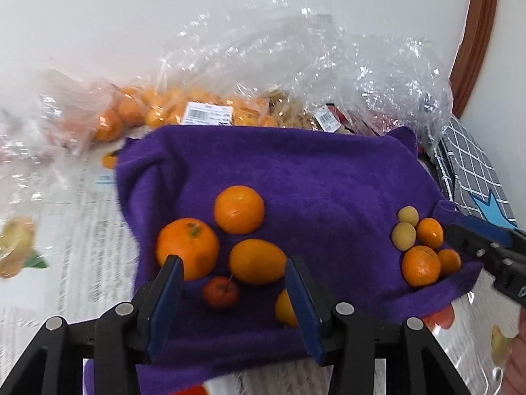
how far away is the oval orange fruit at [189, 239] from the purple terry towel at [333, 193] Answer: about 169 mm
Hey, how wide's the smooth round orange citrus fruit at [239, 208]? Answer: about 40 mm
What depth does the camera see the oval orange fruit at [189, 239] at? Answer: about 156 mm
